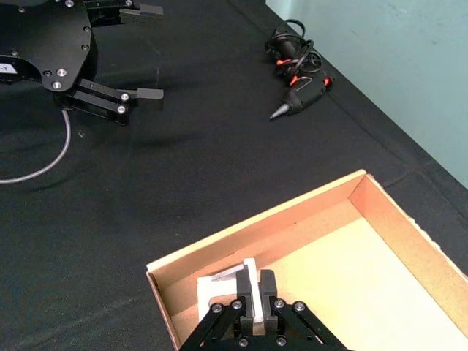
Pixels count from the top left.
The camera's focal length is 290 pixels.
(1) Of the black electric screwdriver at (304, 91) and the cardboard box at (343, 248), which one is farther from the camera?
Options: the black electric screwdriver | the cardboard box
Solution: the black electric screwdriver
